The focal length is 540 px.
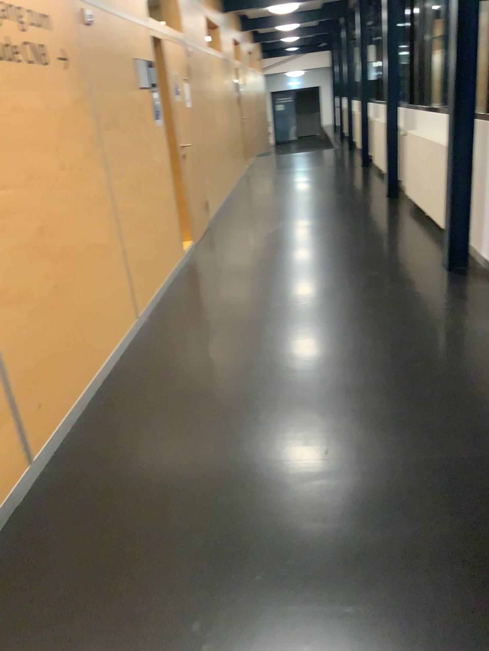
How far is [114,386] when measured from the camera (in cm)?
306

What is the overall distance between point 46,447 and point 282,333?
1596 millimetres

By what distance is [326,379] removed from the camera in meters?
2.85

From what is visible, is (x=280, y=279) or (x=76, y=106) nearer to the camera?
(x=76, y=106)

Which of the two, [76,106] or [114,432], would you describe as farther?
[76,106]

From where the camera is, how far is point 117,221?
11.7 feet

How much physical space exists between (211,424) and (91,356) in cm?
90

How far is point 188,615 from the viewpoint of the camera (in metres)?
1.61

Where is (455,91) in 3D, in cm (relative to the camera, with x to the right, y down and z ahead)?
(148, -159, 377)

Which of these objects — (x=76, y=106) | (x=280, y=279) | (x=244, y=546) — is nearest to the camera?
(x=244, y=546)

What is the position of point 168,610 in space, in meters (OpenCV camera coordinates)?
(-0.23, 0.89, 1.64)

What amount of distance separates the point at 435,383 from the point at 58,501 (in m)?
1.81

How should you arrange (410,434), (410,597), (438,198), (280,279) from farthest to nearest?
(438,198), (280,279), (410,434), (410,597)

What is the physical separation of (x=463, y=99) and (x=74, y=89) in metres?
2.60

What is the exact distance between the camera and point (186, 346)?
344cm

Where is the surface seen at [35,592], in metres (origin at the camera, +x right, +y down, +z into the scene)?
(-0.68, 0.90, 1.76)

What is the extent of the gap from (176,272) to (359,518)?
3422 millimetres

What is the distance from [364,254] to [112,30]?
2.66 meters

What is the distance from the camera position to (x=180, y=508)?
6.72ft

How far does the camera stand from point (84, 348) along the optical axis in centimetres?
293

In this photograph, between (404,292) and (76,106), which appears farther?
(404,292)

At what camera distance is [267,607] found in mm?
1601

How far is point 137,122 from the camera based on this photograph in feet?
13.6
